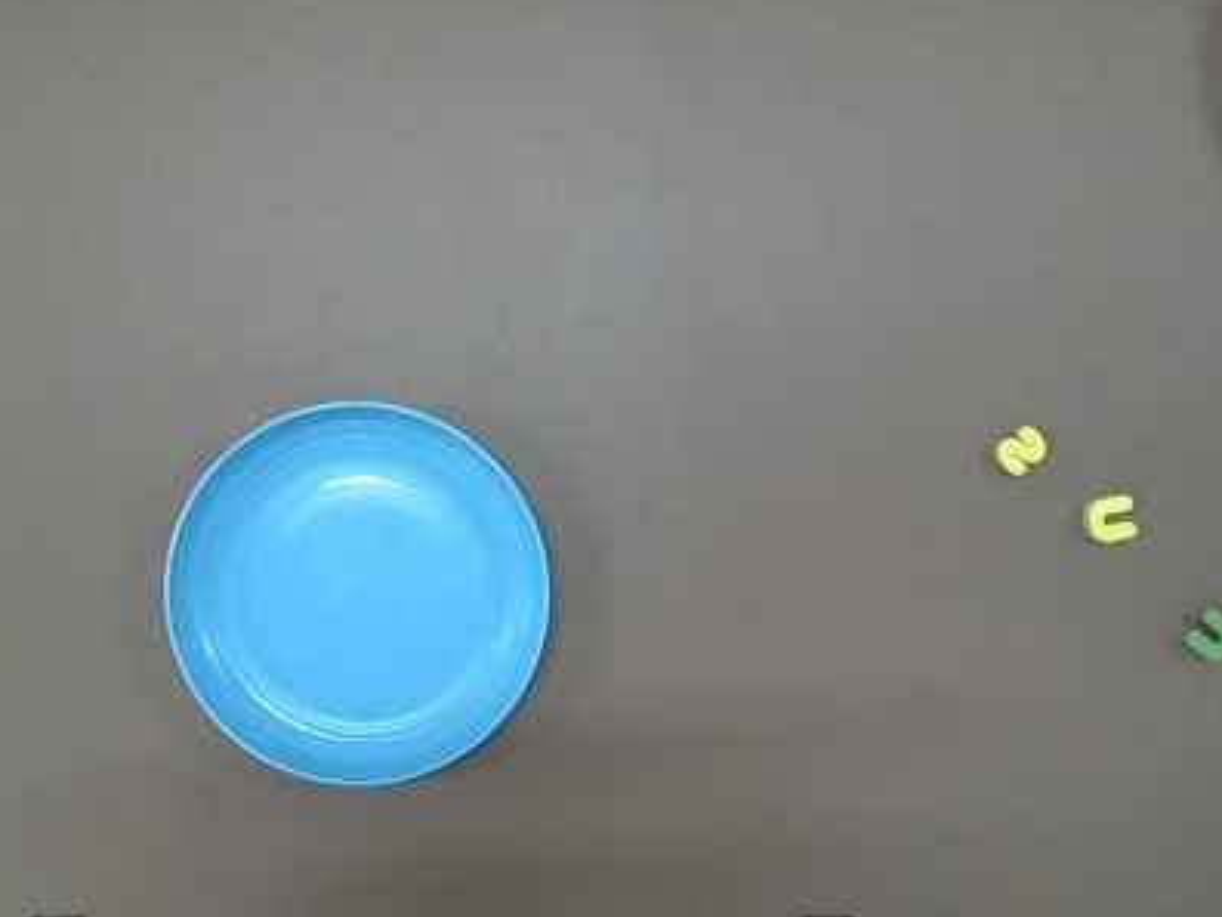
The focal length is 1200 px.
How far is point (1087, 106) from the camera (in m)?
0.621
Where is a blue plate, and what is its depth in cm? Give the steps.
Location: (353, 566)
Edges: (165, 592), (547, 592)
Span in pixels = 547 - 165 = 382 px
Physical span ~ 19.7 cm
Depth = focal length * physical span / span in pixels = 1200 * 19.7 / 382 = 61.9 cm
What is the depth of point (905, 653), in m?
0.635
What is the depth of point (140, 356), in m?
0.633
